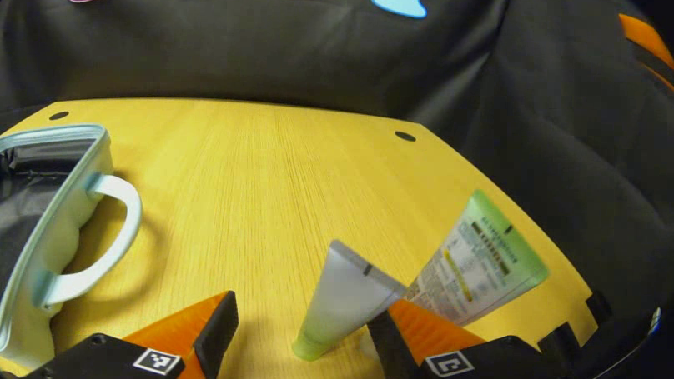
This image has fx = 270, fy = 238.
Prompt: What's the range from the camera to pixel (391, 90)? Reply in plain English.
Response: Its depth is about 68.8 centimeters.

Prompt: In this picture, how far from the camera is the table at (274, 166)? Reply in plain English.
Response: Around 35.3 centimeters.

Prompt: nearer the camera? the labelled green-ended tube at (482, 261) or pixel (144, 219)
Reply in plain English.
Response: The labelled green-ended tube at (482, 261) is nearer the lens.

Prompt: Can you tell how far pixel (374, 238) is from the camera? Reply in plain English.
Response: Pixel (374, 238) sits about 27.4 centimeters away.

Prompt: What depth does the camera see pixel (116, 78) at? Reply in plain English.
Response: 43.9 centimeters or so.

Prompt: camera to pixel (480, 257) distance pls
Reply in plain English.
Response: I'd estimate 9.8 centimeters.

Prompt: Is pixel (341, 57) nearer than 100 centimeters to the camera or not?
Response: Yep

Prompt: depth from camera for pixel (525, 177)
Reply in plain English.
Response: Roughly 80.7 centimeters from the viewpoint.

